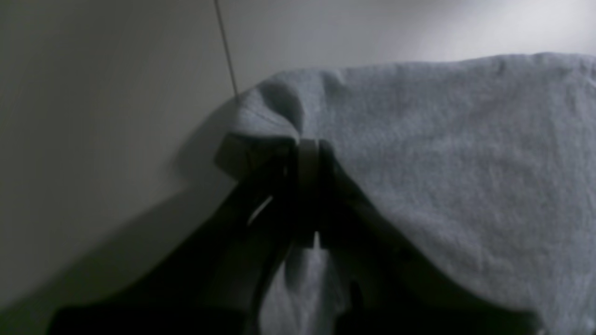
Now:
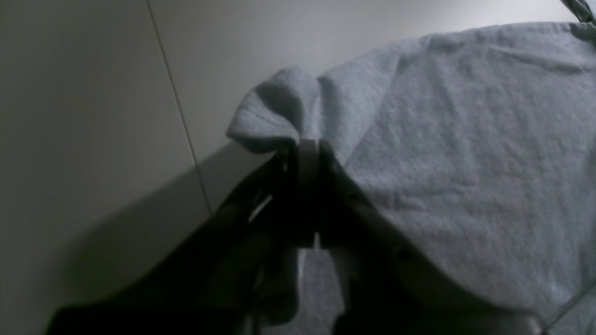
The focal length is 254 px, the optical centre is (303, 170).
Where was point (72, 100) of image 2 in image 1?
[58, 83]
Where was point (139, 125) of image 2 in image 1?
[166, 134]
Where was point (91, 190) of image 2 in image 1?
[91, 228]
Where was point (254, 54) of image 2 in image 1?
[334, 43]
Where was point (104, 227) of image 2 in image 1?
[112, 283]
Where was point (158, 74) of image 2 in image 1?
[195, 55]
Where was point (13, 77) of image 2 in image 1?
out of view
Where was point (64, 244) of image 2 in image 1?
[52, 306]
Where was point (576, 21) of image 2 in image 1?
out of view
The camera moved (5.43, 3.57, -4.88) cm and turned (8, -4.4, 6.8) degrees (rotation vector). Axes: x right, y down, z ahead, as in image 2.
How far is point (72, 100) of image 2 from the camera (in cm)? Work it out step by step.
In image 1: (58, 83)
Lens distortion: small
With the camera's turn undone = (58, 83) rotated by (-8, 4.4, -6.8) degrees = (93, 151)
Shift in y = 151 − 100 = 51 px
Pixels from centre = 151 − 170 = -19 px
Depth = (focal length × move down − pixels from centre × move ahead) / shift = (254 × 3.57 − (-19) × (-4.88)) / 51 = (906.78 − 92.72) / 51 = 814.06 / 51 = 16.0 cm
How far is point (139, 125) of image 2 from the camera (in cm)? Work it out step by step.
In image 1: (166, 134)
Lens distortion: small
With the camera's turn undone = (166, 134) rotated by (-8, 4.4, -6.8) degrees = (190, 185)
Shift in y = 185 − 125 = 60 px
Pixels from centre = 185 − 170 = 15 px
Depth = (focal length × move down − pixels from centre × move ahead) / shift = (254 × 3.57 − 15 × (-4.88)) / 60 = (906.78 − (-73.2)) / 60 = 979.98 / 60 = 16.3 cm
